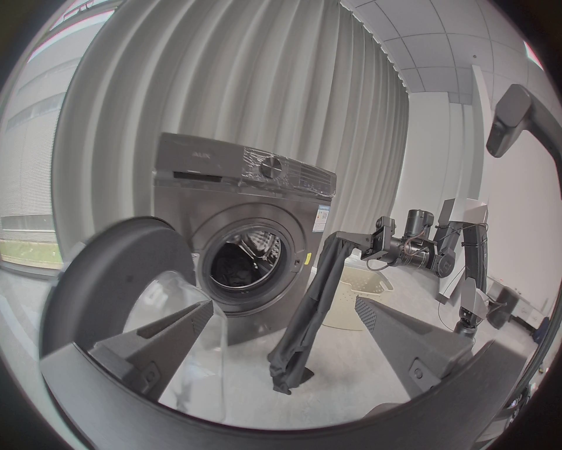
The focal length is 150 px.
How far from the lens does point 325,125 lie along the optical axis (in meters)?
0.98

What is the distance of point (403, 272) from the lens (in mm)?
1730

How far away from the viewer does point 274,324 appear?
679 millimetres

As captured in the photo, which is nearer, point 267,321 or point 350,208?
point 267,321

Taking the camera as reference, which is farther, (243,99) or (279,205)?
(243,99)

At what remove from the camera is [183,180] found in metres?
0.31

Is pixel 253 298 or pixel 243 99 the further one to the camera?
pixel 243 99

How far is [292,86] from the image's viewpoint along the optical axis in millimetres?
740

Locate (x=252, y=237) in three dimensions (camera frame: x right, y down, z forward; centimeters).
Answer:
(-14.8, 6.5, 80.6)

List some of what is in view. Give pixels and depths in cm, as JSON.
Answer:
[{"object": "laundry basket", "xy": [356, 281], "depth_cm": 94.7}, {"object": "hanging garment", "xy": [310, 310], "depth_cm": 33.0}]

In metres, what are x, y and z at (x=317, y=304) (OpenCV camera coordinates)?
(0.086, 0.184, 0.322)

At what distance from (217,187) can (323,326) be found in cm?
94.4

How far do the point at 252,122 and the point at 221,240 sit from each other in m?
0.69

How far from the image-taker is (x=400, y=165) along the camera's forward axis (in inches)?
74.15

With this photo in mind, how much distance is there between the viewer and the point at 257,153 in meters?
0.38

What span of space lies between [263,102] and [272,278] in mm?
908

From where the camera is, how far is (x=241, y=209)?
16.39 inches

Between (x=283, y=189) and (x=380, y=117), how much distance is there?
5.678 ft
